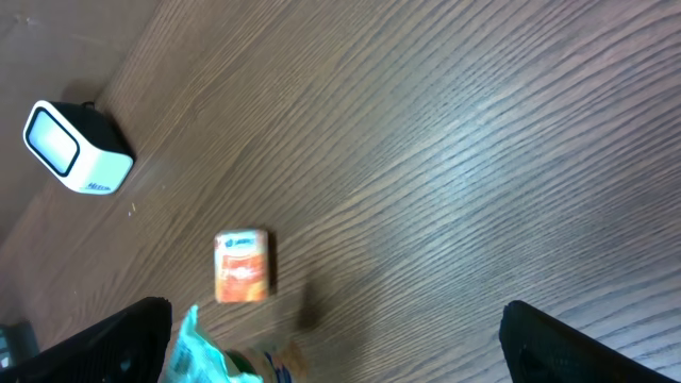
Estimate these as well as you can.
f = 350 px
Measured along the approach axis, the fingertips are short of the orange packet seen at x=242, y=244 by 25 cm.
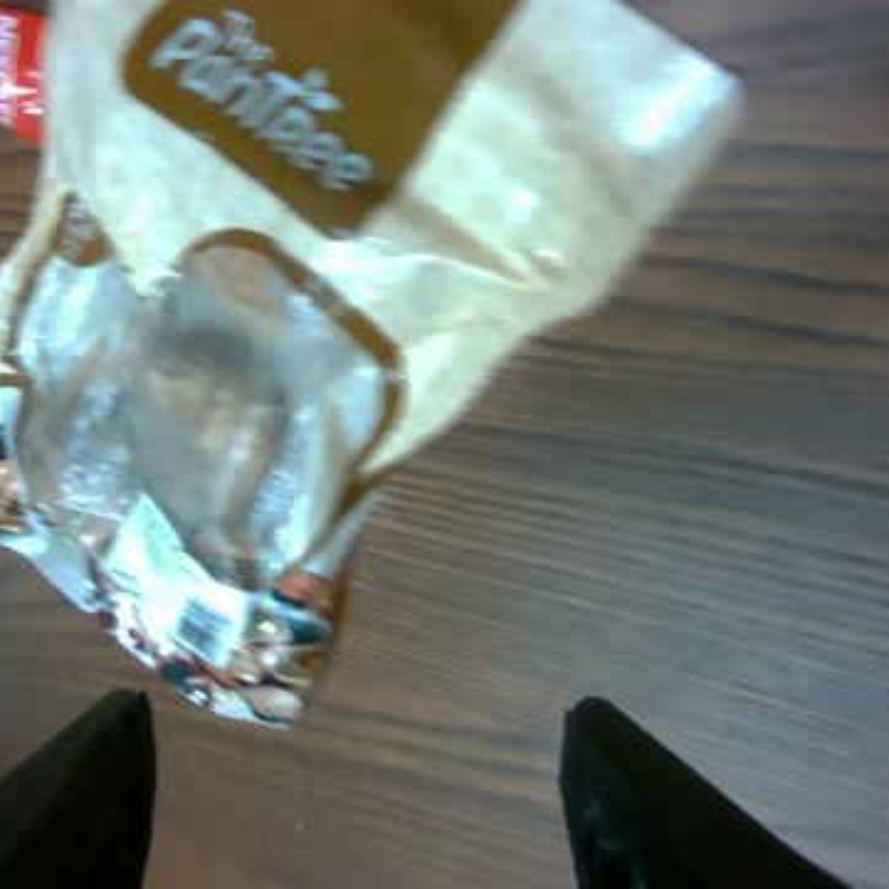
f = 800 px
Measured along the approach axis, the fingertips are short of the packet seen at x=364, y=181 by 9 cm.
